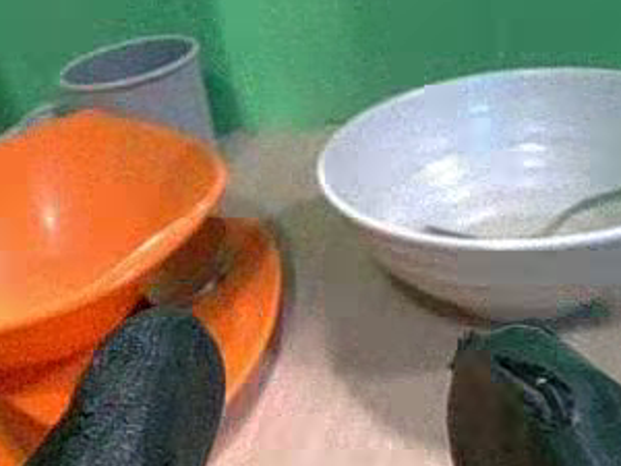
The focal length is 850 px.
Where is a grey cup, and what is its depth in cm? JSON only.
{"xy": [139, 83], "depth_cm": 43.0}
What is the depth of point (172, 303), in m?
0.359
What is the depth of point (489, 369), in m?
0.088
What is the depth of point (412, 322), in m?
0.337
